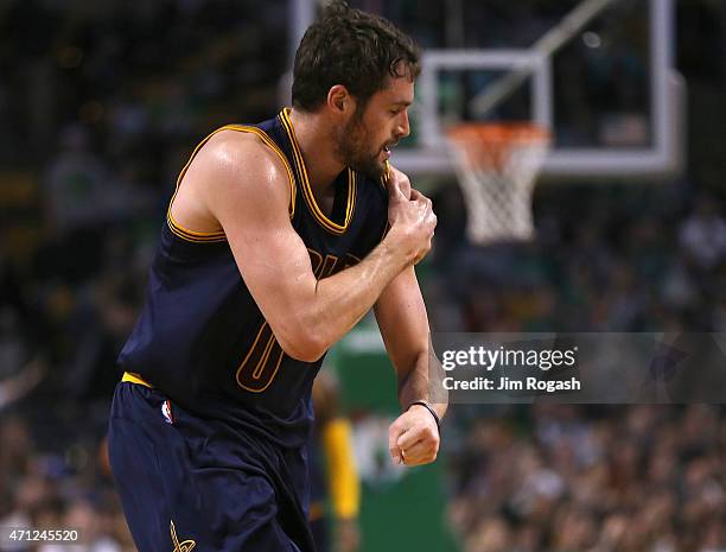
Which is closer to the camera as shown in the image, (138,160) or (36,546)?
(36,546)

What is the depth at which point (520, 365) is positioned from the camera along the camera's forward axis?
10.0 meters

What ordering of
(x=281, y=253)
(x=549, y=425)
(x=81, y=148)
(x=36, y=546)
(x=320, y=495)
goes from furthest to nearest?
(x=81, y=148) > (x=549, y=425) > (x=320, y=495) > (x=36, y=546) > (x=281, y=253)

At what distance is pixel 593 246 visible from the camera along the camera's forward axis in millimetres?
25344

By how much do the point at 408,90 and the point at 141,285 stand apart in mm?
16712

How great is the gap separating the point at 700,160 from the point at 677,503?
27.4ft

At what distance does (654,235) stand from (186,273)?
19266 millimetres

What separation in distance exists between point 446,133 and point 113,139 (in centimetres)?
1205

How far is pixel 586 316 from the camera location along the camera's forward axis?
2359cm

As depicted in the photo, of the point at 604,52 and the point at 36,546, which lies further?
the point at 604,52

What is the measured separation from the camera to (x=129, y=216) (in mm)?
25500

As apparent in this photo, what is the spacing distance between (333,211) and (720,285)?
18.5 m

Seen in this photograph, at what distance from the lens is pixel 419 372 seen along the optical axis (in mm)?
7008

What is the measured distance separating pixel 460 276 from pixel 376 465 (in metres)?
9.27

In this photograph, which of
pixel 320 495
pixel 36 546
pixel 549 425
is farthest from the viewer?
pixel 549 425

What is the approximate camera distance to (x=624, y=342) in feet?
40.4

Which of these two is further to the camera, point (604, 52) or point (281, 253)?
point (604, 52)

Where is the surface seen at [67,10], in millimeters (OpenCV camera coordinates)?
(-3249, -2917, 27984)

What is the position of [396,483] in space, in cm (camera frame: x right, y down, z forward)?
(20, 123, 1511)

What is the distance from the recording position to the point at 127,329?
21.3 m

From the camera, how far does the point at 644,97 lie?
1564 cm

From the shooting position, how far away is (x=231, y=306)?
649 cm

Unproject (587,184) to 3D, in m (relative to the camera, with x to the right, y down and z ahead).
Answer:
(2.34, -0.95, 26.53)
